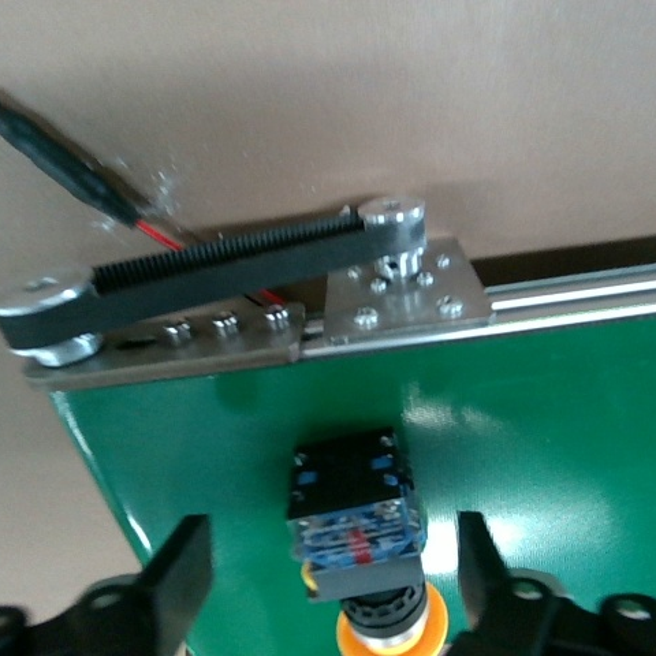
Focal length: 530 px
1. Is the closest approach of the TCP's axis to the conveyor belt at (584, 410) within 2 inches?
no
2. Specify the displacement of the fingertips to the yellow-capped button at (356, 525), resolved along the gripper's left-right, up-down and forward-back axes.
right: 0.3 inches, then up: 0.5 inches, then back: 0.8 inches
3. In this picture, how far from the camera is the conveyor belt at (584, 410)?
6.4 inches
